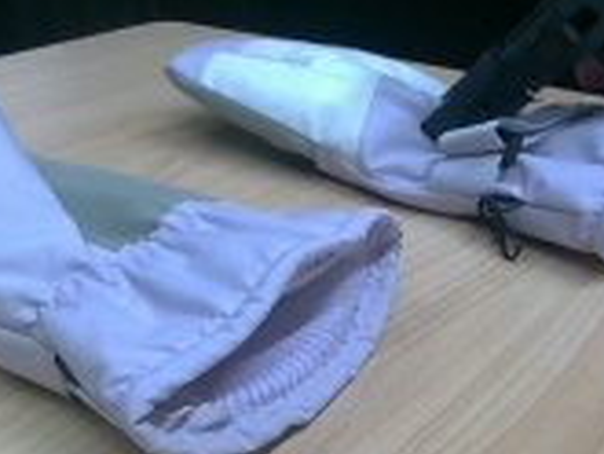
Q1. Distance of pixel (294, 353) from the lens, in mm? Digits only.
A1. 214

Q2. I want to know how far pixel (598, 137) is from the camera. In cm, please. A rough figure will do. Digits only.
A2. 30

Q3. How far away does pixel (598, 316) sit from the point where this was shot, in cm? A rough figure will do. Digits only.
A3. 26

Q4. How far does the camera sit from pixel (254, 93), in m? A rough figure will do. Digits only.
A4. 0.36

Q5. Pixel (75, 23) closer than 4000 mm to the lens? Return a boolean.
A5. true

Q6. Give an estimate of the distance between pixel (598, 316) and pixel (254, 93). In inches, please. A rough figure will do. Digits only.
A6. 7

